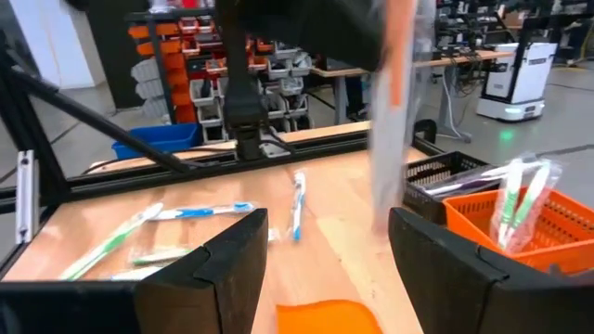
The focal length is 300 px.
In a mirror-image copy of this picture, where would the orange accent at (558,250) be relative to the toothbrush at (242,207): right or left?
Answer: Left
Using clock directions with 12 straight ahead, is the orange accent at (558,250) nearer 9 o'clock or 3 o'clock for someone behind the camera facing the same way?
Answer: 3 o'clock
